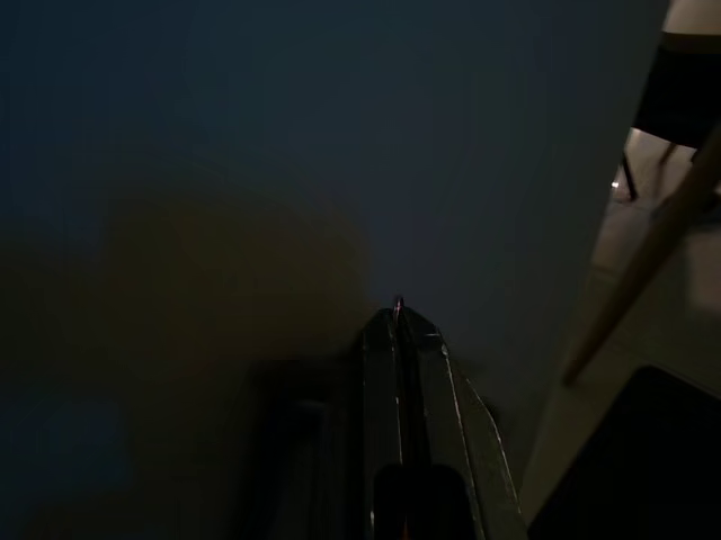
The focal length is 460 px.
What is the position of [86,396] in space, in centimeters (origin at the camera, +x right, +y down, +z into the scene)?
(-4.1, 1.9, 6.7)

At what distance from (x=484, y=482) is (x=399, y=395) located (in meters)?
0.02

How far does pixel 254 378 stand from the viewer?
0.08 m

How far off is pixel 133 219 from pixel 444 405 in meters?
0.05

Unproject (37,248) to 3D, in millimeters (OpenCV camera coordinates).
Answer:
(-41, -2, 56)

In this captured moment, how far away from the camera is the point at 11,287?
2.34 inches

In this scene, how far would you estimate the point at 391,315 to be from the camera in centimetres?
8.6

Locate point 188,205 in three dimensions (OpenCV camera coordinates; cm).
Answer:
(-2.6, -0.9, 6.7)

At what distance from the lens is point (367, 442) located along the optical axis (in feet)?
0.20

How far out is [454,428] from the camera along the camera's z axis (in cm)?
6.4

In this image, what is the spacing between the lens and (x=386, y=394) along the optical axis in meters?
0.07

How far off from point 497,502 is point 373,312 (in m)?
0.04

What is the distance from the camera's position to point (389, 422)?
66 millimetres

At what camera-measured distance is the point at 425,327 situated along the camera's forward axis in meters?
0.08

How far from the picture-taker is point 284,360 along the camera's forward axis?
0.09m
